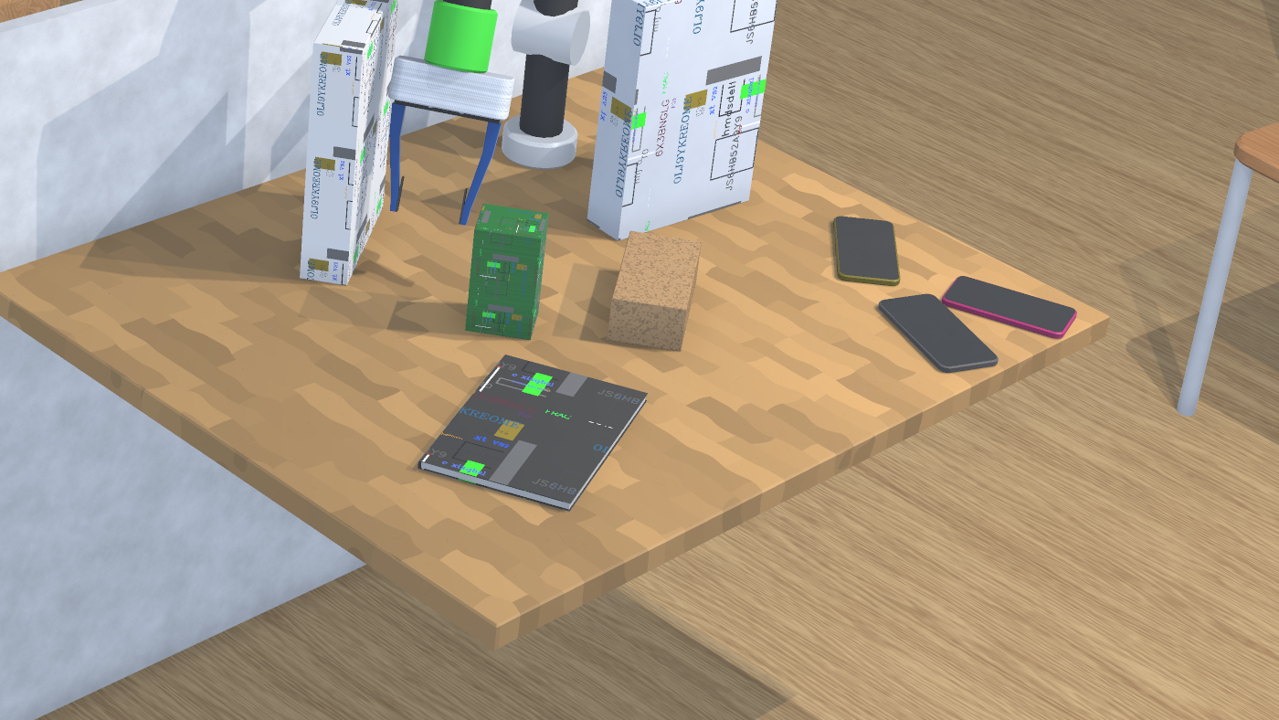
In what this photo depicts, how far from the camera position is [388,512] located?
9.322 ft

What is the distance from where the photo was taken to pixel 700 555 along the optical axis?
4.00m

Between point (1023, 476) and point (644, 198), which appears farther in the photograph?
point (1023, 476)

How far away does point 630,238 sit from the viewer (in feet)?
10.73

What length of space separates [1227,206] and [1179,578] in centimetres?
58.4

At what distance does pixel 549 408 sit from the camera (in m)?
3.02

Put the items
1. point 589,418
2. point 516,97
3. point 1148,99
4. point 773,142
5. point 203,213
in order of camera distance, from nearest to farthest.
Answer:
point 589,418 < point 203,213 < point 516,97 < point 773,142 < point 1148,99

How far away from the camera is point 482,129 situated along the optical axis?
11.775 feet

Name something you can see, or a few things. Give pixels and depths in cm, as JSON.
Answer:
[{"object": "phone", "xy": [937, 333], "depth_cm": 325.3}]

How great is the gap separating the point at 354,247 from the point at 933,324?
2.132ft

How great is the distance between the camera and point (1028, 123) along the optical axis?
5323 millimetres

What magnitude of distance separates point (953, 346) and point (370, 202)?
2.202 feet

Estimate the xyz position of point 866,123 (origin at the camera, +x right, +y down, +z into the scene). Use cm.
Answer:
(40.7, -42.4, 524.7)

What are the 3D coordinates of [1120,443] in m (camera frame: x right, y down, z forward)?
(0.720, 0.125, 4.377)

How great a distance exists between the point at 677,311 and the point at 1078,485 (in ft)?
4.22

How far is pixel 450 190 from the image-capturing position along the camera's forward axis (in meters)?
3.44

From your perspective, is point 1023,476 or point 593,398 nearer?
point 593,398

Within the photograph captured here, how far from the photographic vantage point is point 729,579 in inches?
155.66
